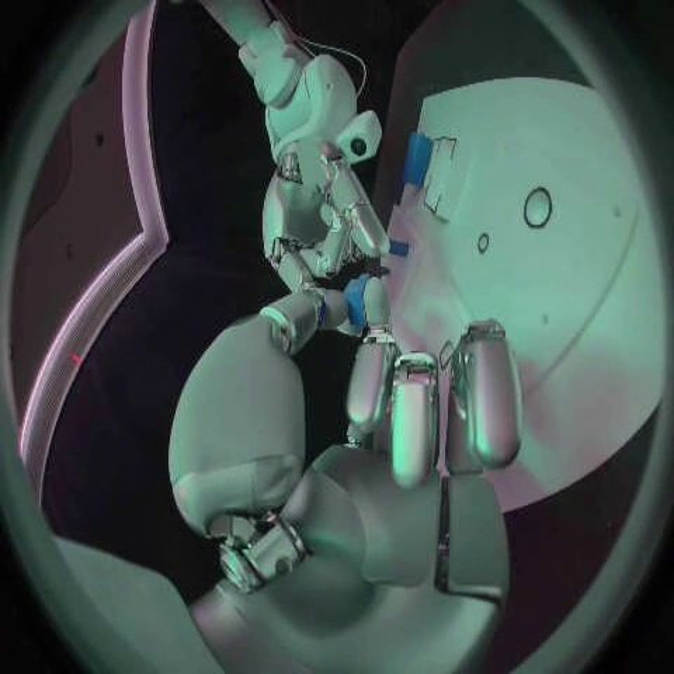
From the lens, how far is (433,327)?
0.630 feet

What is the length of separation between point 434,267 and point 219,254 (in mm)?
1229

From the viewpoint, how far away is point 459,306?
0.488 ft

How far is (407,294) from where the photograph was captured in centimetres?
25.9

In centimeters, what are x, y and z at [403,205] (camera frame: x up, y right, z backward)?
(18.7, 11.1, -28.8)

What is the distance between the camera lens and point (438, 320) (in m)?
0.182

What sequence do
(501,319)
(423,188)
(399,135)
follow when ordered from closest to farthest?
(501,319), (423,188), (399,135)

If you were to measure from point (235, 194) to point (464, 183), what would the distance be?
1.126 m

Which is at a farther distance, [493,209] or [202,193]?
[202,193]

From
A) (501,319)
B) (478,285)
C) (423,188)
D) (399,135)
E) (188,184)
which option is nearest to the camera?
(501,319)

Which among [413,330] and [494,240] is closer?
[494,240]

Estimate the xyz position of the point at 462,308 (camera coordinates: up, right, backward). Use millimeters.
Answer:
(22, 107, -145)

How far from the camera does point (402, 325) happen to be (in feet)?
0.894

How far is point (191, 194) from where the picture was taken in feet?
2.721

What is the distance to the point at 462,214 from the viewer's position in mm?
144

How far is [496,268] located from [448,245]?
0.075 metres

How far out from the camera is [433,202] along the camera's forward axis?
0.553 feet

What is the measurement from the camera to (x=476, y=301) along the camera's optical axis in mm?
126

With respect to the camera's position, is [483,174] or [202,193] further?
[202,193]

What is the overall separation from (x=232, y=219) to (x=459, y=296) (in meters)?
1.219

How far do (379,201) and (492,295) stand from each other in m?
0.469

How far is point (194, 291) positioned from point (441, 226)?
3.944 ft

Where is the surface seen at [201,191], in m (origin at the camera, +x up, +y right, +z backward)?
(0.713, -0.837, -0.823)
